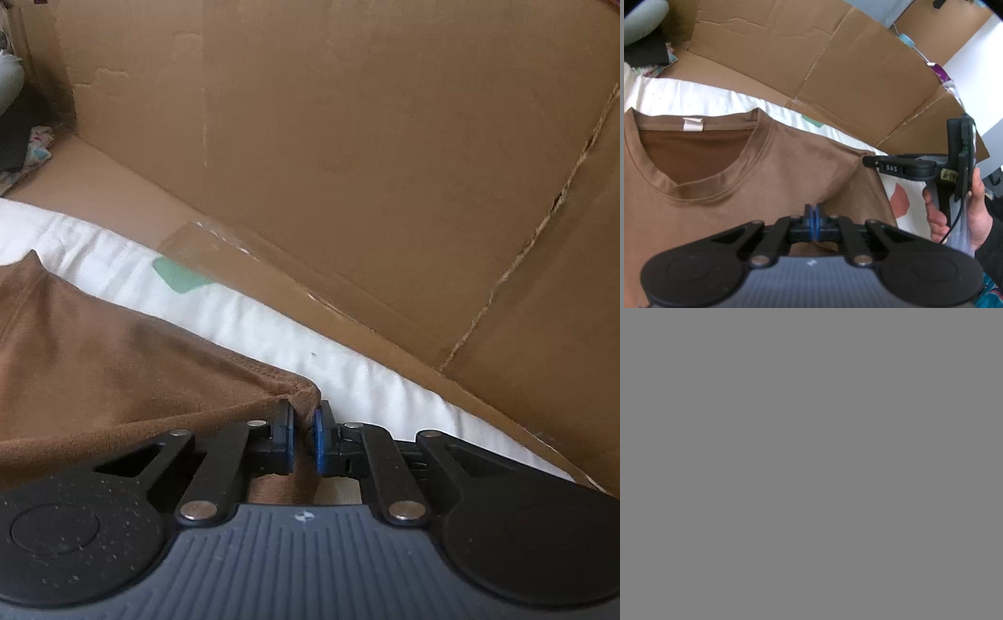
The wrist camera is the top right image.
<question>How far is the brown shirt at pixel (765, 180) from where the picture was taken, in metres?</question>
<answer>0.184 metres.</answer>
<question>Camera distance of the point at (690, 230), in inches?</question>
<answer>4.9 inches.</answer>
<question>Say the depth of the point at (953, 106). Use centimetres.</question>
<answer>21.9 centimetres.</answer>
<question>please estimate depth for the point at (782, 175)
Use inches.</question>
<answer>7.7 inches.</answer>
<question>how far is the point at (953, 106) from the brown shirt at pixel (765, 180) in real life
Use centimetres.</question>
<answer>32.5 centimetres.</answer>
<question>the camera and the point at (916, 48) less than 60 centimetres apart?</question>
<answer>Yes.</answer>
